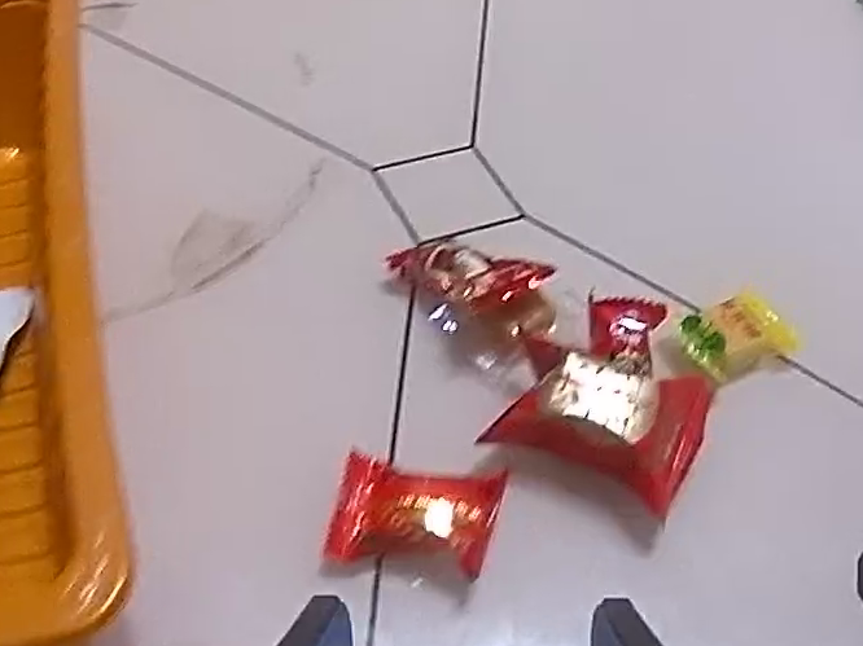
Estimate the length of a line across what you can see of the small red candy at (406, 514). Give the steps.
True span ≈ 4.5 cm
Edges: (335, 504), (493, 527)
Span in the image = √((493 − 335)² + (527 − 504)²) = 160 px
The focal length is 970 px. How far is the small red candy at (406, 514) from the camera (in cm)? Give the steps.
Depth = focal length × true span / span in the image = 970 × 4.5 / 160 = 27.3 cm
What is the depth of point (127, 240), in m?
0.34
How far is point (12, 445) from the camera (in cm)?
27.3
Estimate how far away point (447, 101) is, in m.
0.41
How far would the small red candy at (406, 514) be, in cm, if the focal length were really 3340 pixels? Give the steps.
Depth = focal length × true span / span in the image = 3340 × 4.5 / 160 = 93.9 cm
